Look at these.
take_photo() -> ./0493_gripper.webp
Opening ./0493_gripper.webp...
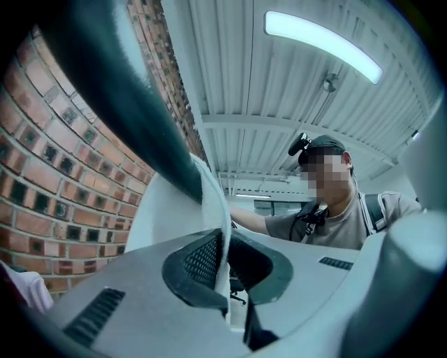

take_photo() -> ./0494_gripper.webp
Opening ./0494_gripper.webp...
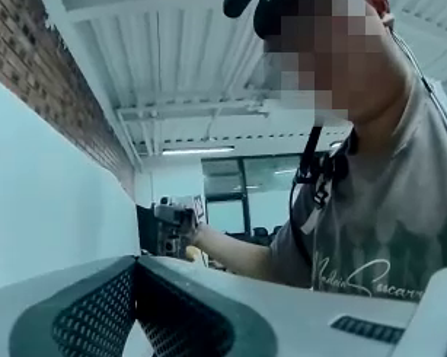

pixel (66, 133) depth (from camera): 0.973 m
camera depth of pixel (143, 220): 0.436 m
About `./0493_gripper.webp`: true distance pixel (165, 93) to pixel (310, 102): 1.671 m
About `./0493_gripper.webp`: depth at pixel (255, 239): 0.079 m
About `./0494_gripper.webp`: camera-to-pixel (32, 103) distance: 0.621 m
